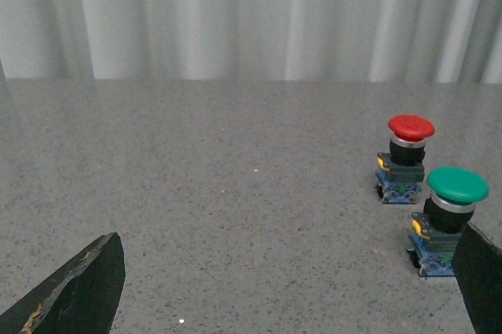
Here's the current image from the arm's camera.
Input: How far left or right should I steer the arm to line up with the green-capped button seen at (459,186) (inches)? Roughly is fine. Just the number. Use signs: + is right.
Output: 5
Input: From the fingertips, how far forward (along the gripper axis) is the green-capped button seen at (459,186) (inches)? Roughly is fine. Just the number.
Output: 6
